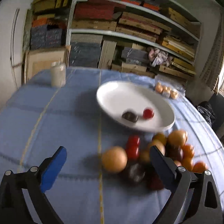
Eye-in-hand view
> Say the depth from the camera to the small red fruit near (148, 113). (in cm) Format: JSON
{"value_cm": 28.5}
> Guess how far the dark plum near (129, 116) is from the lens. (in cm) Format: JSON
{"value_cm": 25.5}
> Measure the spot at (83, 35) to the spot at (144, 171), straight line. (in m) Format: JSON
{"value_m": 1.404}
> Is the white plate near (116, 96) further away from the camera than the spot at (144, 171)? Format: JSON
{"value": true}
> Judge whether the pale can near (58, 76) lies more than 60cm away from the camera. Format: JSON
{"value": false}
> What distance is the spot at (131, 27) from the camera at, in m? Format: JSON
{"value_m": 0.995}
